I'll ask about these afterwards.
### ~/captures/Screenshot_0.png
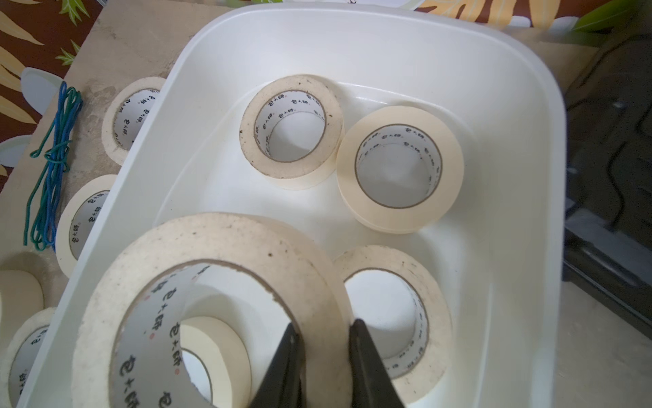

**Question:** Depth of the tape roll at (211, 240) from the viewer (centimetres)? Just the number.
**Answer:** 8.6

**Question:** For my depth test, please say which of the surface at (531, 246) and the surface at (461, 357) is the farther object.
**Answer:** surface at (461, 357)

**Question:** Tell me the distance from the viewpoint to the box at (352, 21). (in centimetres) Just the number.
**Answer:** 20.7

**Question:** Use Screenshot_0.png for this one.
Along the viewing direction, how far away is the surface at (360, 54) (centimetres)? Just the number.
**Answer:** 23.1

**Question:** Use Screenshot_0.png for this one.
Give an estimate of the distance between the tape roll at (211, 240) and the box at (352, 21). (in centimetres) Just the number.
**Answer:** 21.6

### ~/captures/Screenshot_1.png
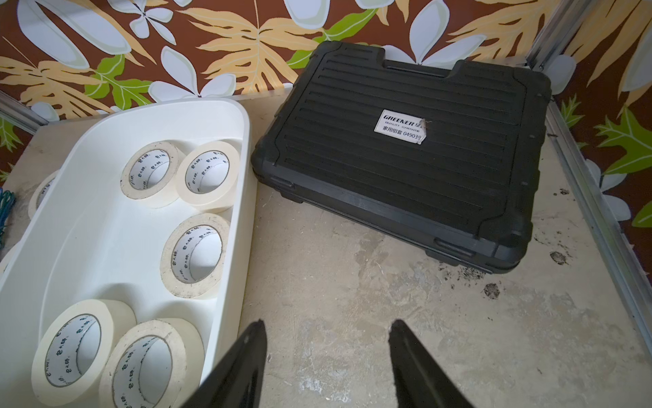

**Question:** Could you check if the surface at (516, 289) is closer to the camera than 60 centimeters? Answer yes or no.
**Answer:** Yes

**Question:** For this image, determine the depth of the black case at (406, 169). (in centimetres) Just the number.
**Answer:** 29.2

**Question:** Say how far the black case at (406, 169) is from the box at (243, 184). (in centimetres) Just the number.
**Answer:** 21.3

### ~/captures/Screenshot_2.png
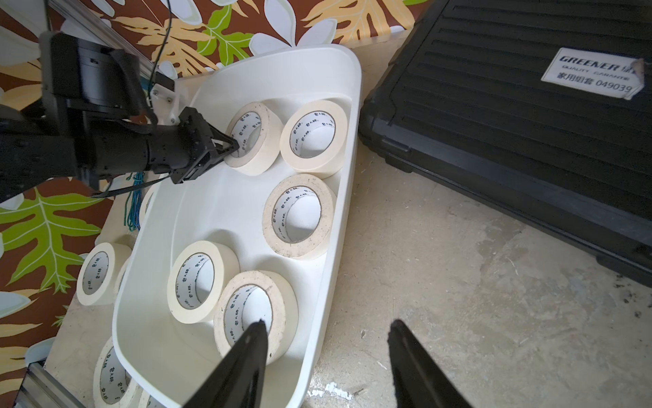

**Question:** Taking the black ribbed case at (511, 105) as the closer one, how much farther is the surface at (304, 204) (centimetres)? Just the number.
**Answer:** 14.1

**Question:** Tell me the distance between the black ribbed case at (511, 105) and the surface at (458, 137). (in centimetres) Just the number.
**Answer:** 5.6

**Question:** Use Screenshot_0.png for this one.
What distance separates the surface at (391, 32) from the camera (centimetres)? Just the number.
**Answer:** 20.4

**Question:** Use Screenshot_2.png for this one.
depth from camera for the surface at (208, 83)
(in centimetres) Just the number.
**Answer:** 42.2

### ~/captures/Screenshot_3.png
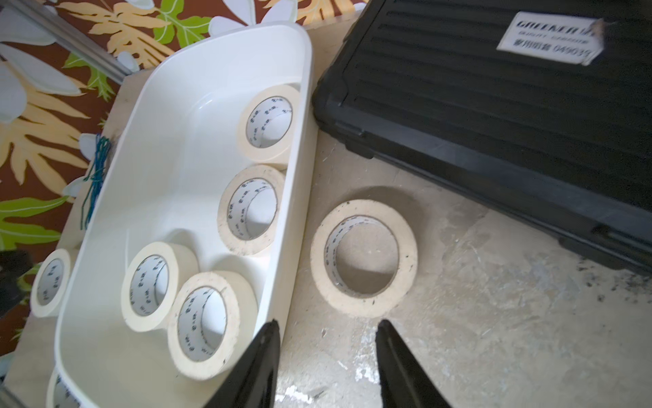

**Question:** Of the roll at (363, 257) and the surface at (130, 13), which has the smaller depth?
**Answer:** roll at (363, 257)

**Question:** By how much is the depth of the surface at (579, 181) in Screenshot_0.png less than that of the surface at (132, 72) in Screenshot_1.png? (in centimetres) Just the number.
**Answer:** 34.2

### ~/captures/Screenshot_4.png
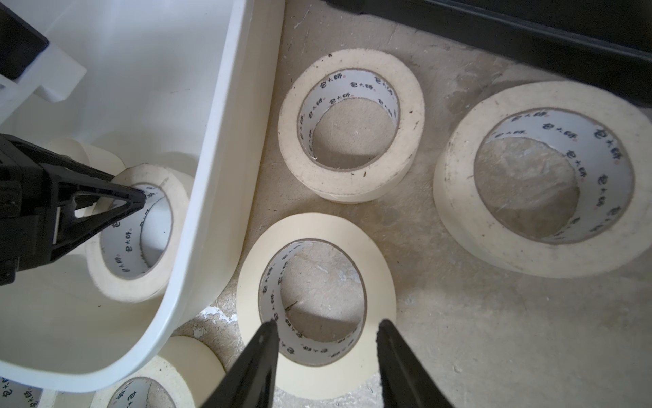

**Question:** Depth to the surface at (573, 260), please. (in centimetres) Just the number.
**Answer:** 13.1

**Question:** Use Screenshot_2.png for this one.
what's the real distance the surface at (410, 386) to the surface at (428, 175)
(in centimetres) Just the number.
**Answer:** 25.0

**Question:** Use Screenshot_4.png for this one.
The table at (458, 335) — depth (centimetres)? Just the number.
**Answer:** 16.9

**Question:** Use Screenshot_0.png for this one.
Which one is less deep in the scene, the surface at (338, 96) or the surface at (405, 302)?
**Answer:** surface at (405, 302)

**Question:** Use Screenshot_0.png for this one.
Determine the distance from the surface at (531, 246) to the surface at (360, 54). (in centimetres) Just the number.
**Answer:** 20.9

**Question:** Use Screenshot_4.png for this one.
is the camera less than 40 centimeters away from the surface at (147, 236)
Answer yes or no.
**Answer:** Yes

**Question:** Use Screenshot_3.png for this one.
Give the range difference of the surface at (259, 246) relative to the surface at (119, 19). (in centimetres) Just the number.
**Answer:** -23.1

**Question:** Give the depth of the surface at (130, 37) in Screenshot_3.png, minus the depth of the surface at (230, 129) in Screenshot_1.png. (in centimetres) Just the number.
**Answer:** 13.0

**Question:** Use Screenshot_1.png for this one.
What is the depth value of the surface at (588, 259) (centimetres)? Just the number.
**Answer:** 29.0

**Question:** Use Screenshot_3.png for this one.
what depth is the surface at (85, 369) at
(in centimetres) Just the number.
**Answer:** 28.4

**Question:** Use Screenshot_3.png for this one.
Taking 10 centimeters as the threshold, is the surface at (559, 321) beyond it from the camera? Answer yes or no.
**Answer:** Yes

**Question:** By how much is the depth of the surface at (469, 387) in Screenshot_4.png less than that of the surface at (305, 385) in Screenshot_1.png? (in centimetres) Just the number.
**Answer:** 12.4

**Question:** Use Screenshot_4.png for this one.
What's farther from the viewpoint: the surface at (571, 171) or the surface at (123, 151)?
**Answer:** surface at (123, 151)

